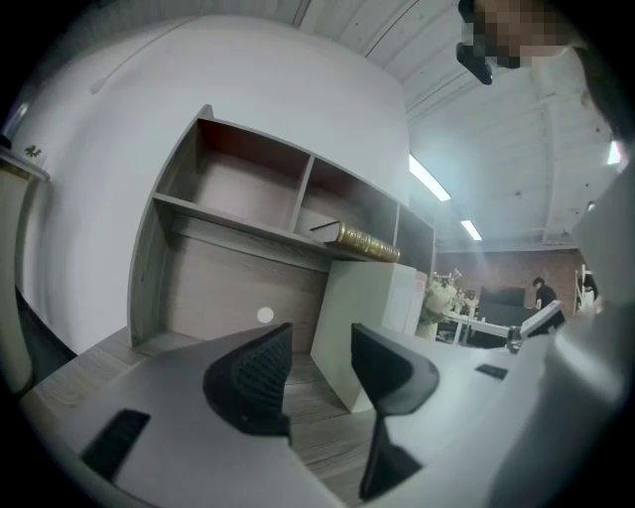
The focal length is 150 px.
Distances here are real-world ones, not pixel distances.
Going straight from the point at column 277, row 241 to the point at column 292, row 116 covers 49.3 cm.
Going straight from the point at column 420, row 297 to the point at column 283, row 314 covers 36.8 cm.
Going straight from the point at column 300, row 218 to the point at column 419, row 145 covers 228.4 cm.
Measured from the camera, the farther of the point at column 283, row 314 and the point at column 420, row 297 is the point at column 283, row 314.
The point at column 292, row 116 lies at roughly 44.7 cm from the camera.
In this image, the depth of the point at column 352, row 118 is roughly 56.0 cm.
